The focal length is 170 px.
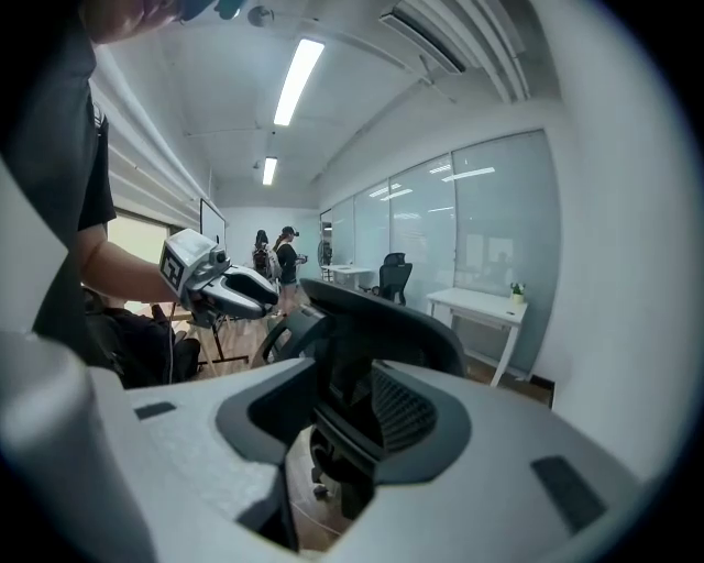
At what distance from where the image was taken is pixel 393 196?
2.423 m

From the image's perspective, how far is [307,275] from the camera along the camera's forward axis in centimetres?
506.7

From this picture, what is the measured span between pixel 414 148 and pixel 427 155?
272mm

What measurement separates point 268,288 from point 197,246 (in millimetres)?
141

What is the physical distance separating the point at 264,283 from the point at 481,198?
204.9 cm

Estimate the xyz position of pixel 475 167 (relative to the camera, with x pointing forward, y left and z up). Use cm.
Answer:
(131.1, -134.1, 120.0)

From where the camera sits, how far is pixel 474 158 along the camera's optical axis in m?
1.292

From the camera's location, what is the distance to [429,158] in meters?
1.746

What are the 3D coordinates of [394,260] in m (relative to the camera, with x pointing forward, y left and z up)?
(2.011, -0.550, 0.247)

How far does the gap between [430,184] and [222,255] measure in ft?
7.743

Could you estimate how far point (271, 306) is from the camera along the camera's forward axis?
26.4 cm

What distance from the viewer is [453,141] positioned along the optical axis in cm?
141.1

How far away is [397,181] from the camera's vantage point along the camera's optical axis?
7.528 ft

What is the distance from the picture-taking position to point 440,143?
1.557m
